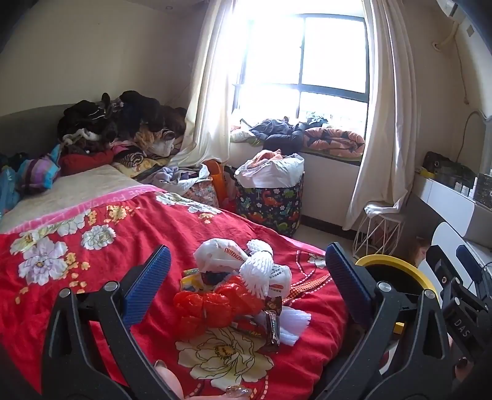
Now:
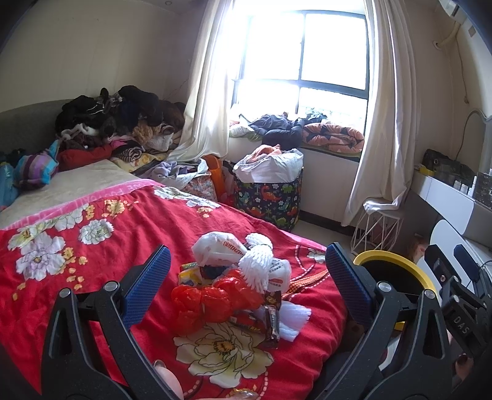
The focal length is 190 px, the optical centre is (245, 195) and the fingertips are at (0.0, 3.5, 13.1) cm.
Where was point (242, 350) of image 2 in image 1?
[243, 354]
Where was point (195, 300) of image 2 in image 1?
[197, 306]
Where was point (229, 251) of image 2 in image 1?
[230, 257]
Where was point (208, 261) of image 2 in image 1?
[210, 267]
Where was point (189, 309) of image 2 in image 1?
[191, 314]
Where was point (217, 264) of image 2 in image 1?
[218, 270]
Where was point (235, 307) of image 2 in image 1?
[236, 312]
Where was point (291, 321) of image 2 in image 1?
[291, 325]
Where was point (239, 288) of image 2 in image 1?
[239, 294]
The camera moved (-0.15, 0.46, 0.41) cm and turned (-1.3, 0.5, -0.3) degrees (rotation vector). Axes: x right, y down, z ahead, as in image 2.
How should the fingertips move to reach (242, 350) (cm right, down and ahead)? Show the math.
Match in image 1: (243, 354)
Lens distortion: too large to triangulate
Estimated depth ≈ 18.1 cm
Right of the camera ≈ -0.4 cm
Down from the camera ≈ 19.6 cm
Offset = (right, down, depth) - fingertips = (-0.4, 19.6, 18.1) - (0.0, 3.5, 13.1) = (-0.4, 16.1, 5.0) cm
Between the fingers? no
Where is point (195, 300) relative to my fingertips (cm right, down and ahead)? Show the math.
Match in image 1: (197, 306)
Lens distortion: too large to triangulate
Estimated depth ≈ 20.1 cm
Right of the camera ≈ -6.2 cm
Down from the camera ≈ 12.9 cm
Offset = (right, down, depth) - fingertips = (-6.2, 12.9, 20.1) - (0.0, 3.5, 13.1) = (-6.2, 9.4, 7.0) cm
Between the fingers? no
